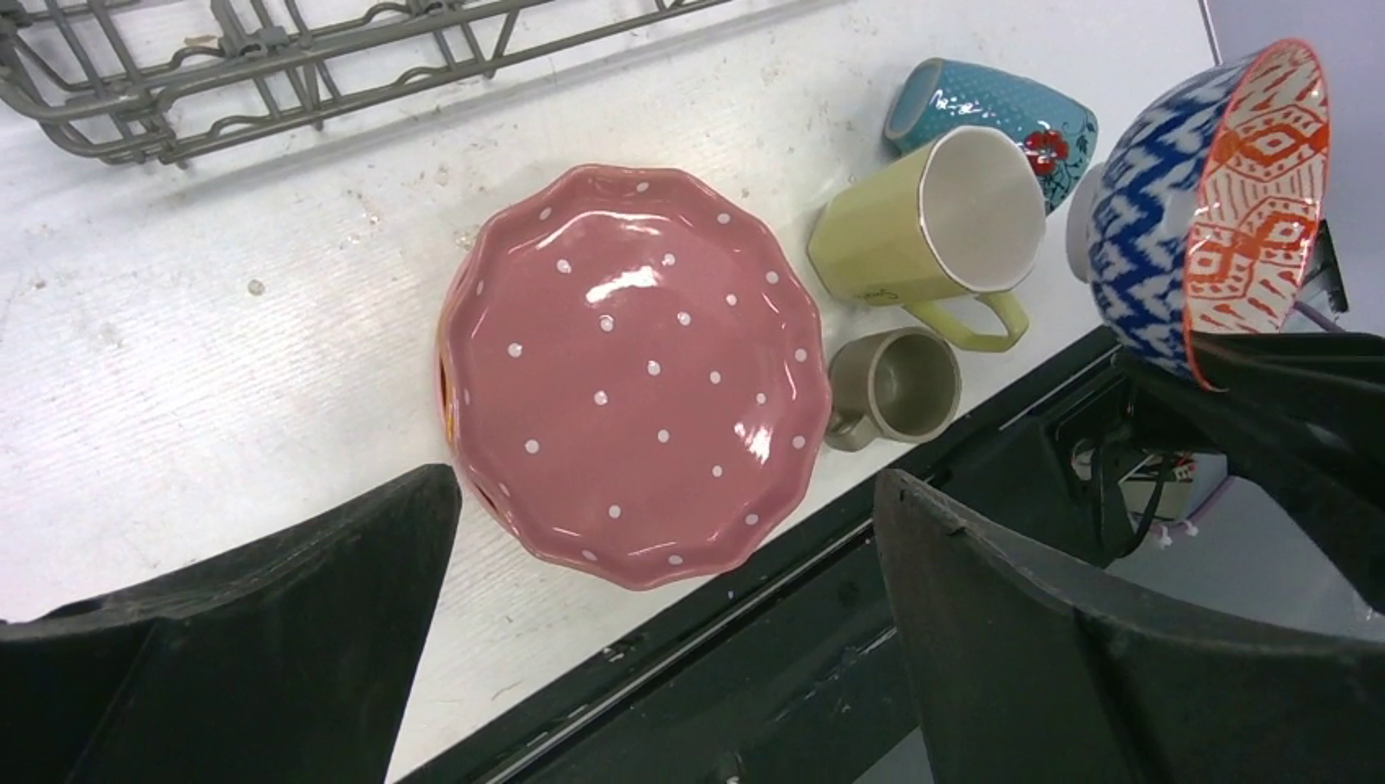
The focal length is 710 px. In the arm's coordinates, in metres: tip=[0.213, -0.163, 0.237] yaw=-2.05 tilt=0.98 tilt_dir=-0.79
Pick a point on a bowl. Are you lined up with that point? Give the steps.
Bowl: at (1184, 175)
Going straight down, the gripper lands at: (512, 447)
Gap right in the picture: about 0.165 m
Gap up in the picture: about 0.088 m
Picture right, in the arm's axes = (cos(yaw), sin(yaw)) = (cos(-2.05), sin(-2.05)) = (-0.461, -0.887)
Picture up, in the arm's axes = (-sin(yaw), cos(yaw)) = (0.887, -0.461)
Move = gap right * picture right + gap up * picture up = 0.165 * (-0.461, -0.887) + 0.088 * (0.887, -0.461) = (0.002, -0.187) m
Target = tip + move = (0.213, -0.163) + (0.002, -0.187) = (0.215, -0.350) m
Distance to move = sqrt(0.002^2 + (-0.187)^2) = 0.187 m
Lined up (within 0.02 m)? 0.187 >= 0.02, so no
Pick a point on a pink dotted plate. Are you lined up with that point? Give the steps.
Pink dotted plate: at (637, 399)
Going straight down, the gripper lands at: (512, 447)
Gap right in the picture: about 0.060 m
Gap up in the picture: about 0.022 m
Picture right, in the arm's axes = (cos(yaw), sin(yaw)) = (cos(-2.05), sin(-2.05)) = (-0.461, -0.887)
Picture up, in the arm's axes = (-sin(yaw), cos(yaw)) = (0.887, -0.461)
Move = gap right * picture right + gap up * picture up = 0.060 * (-0.461, -0.887) + 0.022 * (0.887, -0.461) = (-0.008, -0.063) m
Target = tip + move = (0.213, -0.163) + (-0.008, -0.063) = (0.205, -0.226) m
Distance to move = sqrt((-0.008)^2 + (-0.063)^2) = 0.064 m
Lined up (within 0.02 m)? 0.064 >= 0.02, so no
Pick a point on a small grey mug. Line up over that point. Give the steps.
Small grey mug: at (897, 374)
Going straight down, the gripper lands at: (512, 447)
Gap right in the picture: about 0.244 m
Gap up in the picture: about 0.041 m
Picture right, in the arm's axes = (cos(yaw), sin(yaw)) = (cos(-2.05), sin(-2.05)) = (-0.461, -0.887)
Picture up, in the arm's axes = (-sin(yaw), cos(yaw)) = (0.887, -0.461)
Move = gap right * picture right + gap up * picture up = 0.244 * (-0.461, -0.887) + 0.041 * (0.887, -0.461) = (-0.076, -0.235) m
Target = tip + move = (0.213, -0.163) + (-0.076, -0.235) = (0.137, -0.398) m
Distance to move = sqrt((-0.076)^2 + (-0.235)^2) = 0.247 m
Lined up before moving (within 0.02 m)? 0.247 >= 0.02, so no
